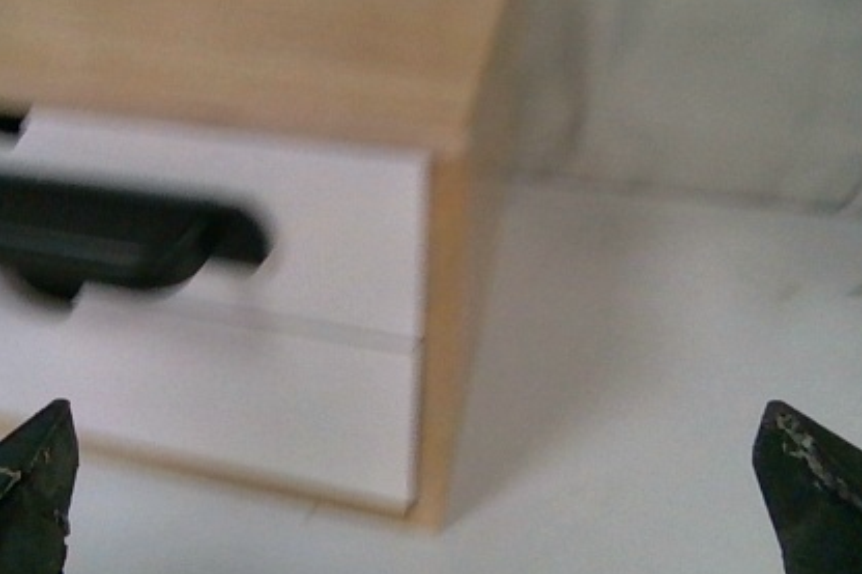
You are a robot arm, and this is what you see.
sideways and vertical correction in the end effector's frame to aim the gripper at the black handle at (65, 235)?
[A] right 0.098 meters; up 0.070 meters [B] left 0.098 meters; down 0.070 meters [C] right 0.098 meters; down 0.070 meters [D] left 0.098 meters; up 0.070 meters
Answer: B
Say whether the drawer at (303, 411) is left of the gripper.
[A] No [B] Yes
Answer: B
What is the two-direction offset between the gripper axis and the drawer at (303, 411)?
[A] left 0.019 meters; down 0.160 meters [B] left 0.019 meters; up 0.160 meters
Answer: A
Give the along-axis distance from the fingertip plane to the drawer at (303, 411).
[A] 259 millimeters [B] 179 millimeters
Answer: B
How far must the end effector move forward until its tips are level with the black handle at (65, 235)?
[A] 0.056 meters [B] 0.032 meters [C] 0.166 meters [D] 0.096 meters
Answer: C
